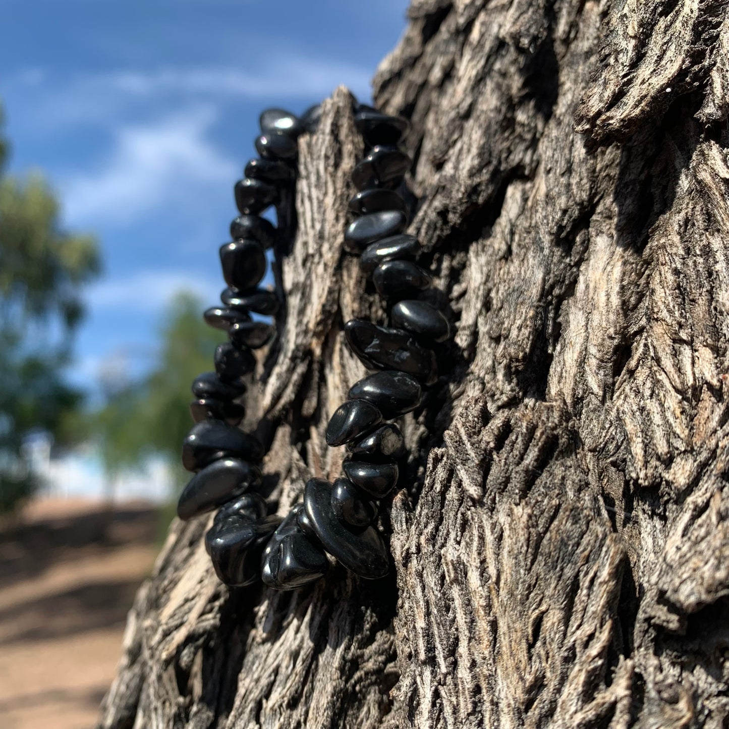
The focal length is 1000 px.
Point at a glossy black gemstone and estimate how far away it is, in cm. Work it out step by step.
Position in the image: (342, 537)
Edges: (304, 490), (382, 576)
Size in pixels = sqrt((382 - 304)**2 + (576 - 490)**2) = 116 px
Physical size ~ 1.7 cm
Distance from the camera = focal length * physical size / size in pixels = 1000 * 1.7 / 116 = 14.7 cm
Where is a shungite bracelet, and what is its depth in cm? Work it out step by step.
Position in the image: (367, 403)
Edges: (279, 589), (359, 104)
Size in pixels = sqrt((359 - 279)**2 + (589 - 104)**2) = 492 px
Physical size ~ 8.0 cm
Distance from the camera = focal length * physical size / size in pixels = 1000 * 8.0 / 492 = 16.3 cm
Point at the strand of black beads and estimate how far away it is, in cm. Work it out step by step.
Position in the image: (235, 360)
Edges: (221, 579), (272, 109)
Size in pixels = sqrt((272 - 221)**2 + (579 - 109)**2) = 473 px
Physical size ~ 8.3 cm
Distance from the camera = focal length * physical size / size in pixels = 1000 * 8.3 / 473 = 17.5 cm
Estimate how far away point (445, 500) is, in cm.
14.0
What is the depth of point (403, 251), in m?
0.163
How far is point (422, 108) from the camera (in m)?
0.193
